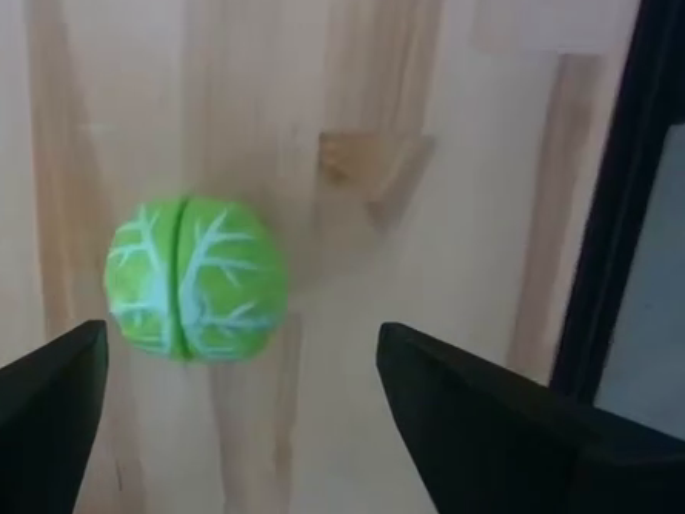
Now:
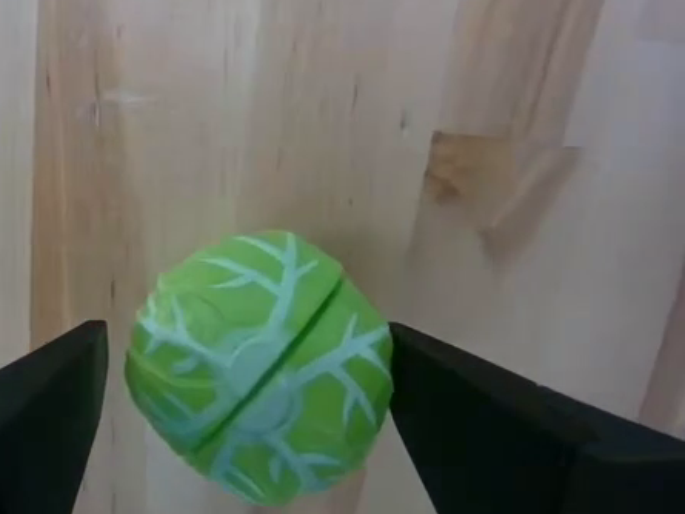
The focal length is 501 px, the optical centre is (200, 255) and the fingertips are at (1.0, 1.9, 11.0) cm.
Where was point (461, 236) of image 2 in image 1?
[351, 208]
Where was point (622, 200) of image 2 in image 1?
[475, 173]
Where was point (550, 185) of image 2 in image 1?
[416, 165]
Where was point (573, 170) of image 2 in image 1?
[432, 152]
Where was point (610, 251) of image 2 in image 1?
[471, 213]
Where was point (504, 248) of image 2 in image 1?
[385, 215]
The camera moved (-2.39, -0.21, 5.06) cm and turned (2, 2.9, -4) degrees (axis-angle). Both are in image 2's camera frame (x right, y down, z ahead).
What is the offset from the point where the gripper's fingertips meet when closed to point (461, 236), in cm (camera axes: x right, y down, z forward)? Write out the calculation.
In image 1: (351, 208)
Lens distortion: small
With the camera's turn undone = (351, 208) rotated by (-2, -2.9, 4) degrees = (326, 236)
Parallax in x = 326 − 461 = -135 px
Pixels from centre = 326 − 200 = 126 px
Depth = (focal length × move right − pixels from centre × move ahead) / parallax = (501 × (-2.39) − 126 × 5.06) / (-135) = (-1197.39 − 637.56) / (-135) = -1834.95 / (-135) = 13.6 cm
Right of the camera = (x − centre x) × depth / focal length = (461 − 200) × 13.6 / 501 = 7.1 cm
Down from the camera = (y − centre y) × depth / focal length = (236 − 255) × 13.6 / 501 = -0.5 cm
From the fingertips = (right, down, depth) − fingertips = (7.1, -0.5, 13.6) − (1.0, 1.9, 11.0) = (6.1, -2.4, 2.6) cm
Between the fingers? no
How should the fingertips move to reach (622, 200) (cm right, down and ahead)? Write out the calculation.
In image 1: (475, 173)
Lens distortion: small
With the camera's turn undone = (475, 173) rotated by (-2, -2.9, 4) degrees = (446, 211)
Parallax in x = 446 − 622 = -176 px
Pixels from centre = 446 − 200 = 246 px
Depth = (focal length × move right − pixels from centre × move ahead) / parallax = (501 × (-2.39) − 246 × 5.06) / (-176) = (-1197.39 − 1244.76) / (-176) = -2442.15 / (-176) = 13.9 cm
Right of the camera ≈ 11.9 cm
Down from the camera ≈ -1.5 cm
From the fingertips = (right, down, depth) − fingertips = (11.9, -1.5, 13.9) − (1.0, 1.9, 11.0) = (10.9, -3.4, 2.9) cm
Between the fingers? no
